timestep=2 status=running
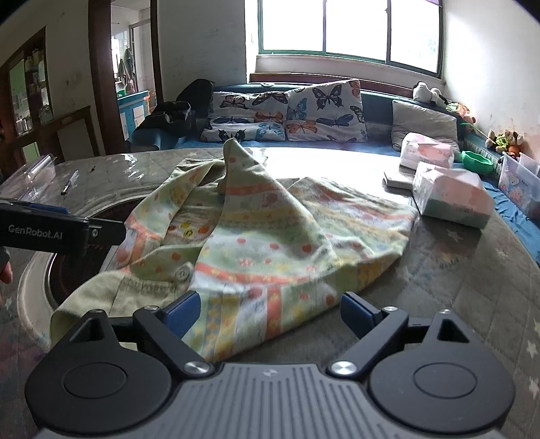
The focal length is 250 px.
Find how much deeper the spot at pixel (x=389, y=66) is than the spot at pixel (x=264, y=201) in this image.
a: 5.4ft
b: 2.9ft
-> a
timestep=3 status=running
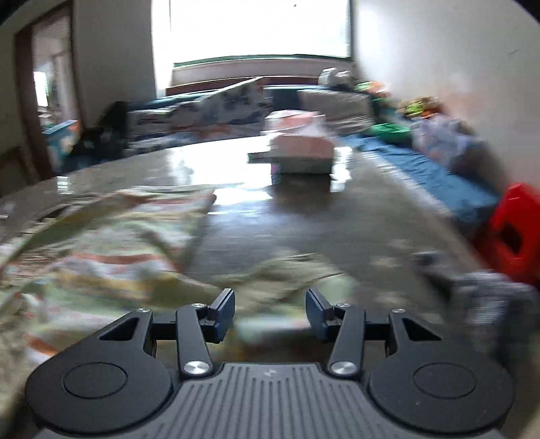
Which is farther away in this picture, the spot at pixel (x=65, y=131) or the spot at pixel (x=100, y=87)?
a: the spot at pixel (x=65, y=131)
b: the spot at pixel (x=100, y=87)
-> a
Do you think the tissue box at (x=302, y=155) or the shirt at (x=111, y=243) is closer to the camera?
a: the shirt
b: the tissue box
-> a
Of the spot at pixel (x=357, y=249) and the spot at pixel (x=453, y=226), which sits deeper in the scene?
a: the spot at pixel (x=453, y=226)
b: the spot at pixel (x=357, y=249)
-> a
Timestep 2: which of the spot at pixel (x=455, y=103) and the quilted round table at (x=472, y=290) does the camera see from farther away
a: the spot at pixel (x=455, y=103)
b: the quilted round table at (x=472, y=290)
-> a
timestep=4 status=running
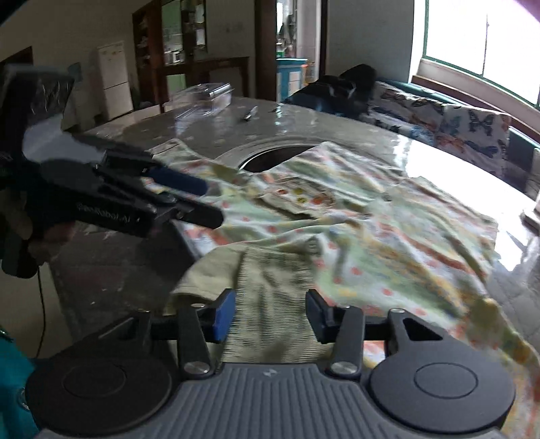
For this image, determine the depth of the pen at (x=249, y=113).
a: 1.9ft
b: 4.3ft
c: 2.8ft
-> a
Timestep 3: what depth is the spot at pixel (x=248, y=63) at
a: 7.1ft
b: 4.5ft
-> a
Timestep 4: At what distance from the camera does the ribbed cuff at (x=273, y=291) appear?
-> 0.6ft
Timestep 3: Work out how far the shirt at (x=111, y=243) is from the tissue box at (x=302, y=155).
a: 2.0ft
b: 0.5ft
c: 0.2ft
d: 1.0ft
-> d
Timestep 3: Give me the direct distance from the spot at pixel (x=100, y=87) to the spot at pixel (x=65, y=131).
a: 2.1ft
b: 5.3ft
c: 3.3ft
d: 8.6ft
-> b
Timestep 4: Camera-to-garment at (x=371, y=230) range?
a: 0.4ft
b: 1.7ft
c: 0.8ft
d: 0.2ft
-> c
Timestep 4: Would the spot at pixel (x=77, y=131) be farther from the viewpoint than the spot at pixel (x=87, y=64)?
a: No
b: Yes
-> b
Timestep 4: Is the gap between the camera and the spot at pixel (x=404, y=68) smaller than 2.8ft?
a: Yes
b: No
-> b
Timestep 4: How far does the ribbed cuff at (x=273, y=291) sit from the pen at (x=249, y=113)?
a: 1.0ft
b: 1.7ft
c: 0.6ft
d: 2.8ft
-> b
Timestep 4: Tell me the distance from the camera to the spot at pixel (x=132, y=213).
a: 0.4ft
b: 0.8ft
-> a
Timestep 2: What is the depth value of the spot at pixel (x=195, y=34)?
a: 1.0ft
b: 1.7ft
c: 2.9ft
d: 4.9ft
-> d
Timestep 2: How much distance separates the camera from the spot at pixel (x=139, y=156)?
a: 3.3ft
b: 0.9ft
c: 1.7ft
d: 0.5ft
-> c
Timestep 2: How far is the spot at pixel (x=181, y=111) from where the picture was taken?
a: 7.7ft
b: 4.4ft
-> b
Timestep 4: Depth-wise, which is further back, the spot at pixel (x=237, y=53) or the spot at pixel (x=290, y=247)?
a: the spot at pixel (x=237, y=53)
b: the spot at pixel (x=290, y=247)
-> a
